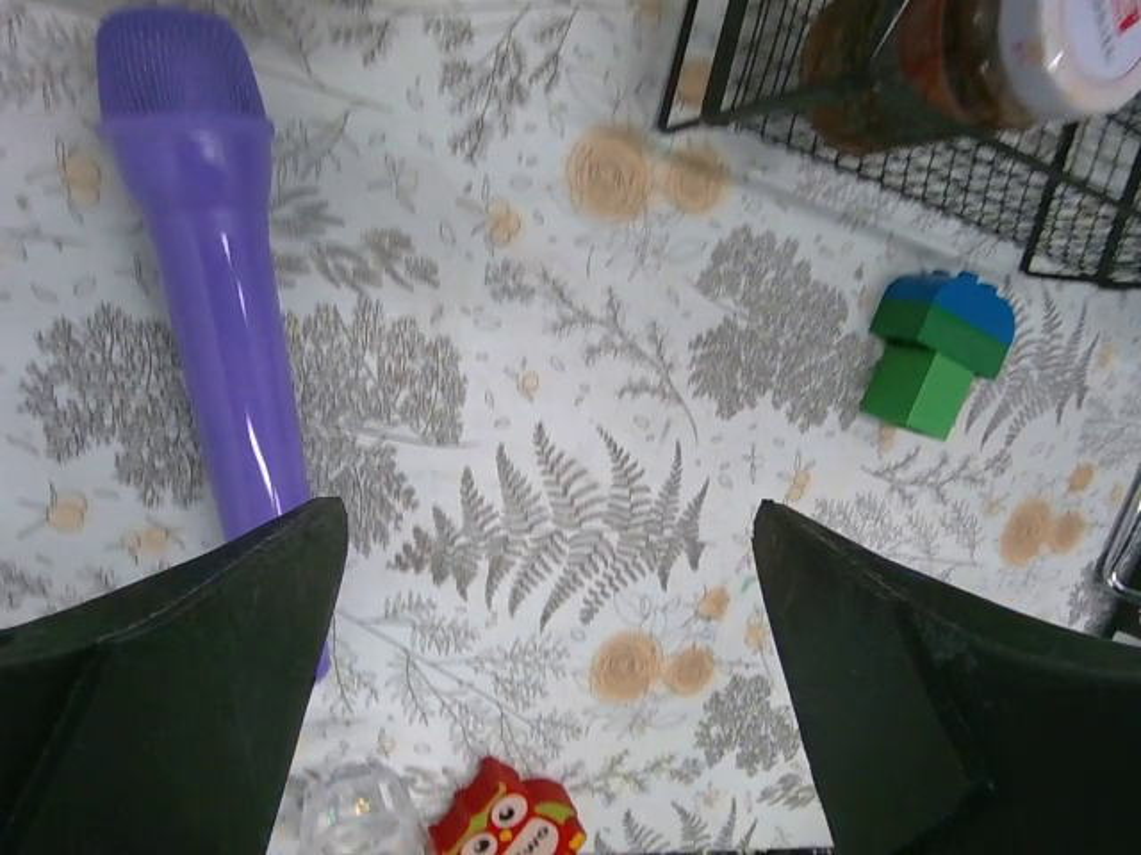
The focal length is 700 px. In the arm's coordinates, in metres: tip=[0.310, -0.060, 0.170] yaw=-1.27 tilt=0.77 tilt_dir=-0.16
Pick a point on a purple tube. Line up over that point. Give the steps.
Purple tube: at (188, 134)
Where the gripper would land: (409, 408)
Offset right in the picture ≈ -0.070 m
Offset up in the picture ≈ 0.091 m
Picture right, in the arm's axes = (cos(yaw), sin(yaw)) = (cos(-1.27), sin(-1.27)) = (0.296, -0.955)
Picture up, in the arm's axes = (-sin(yaw), cos(yaw)) = (0.955, 0.296)
Move = offset right × picture right + offset up × picture up = -0.070 × (0.296, -0.955) + 0.091 × (0.955, 0.296) = (0.066, 0.094) m
New position = tip + move = (0.310, -0.060) + (0.066, 0.094) = (0.376, 0.034) m
Distance to move = √(0.066² + 0.094²) = 0.115 m
Lined up to begin with (within 0.02 m)? 0.115 ≥ 0.02, so no
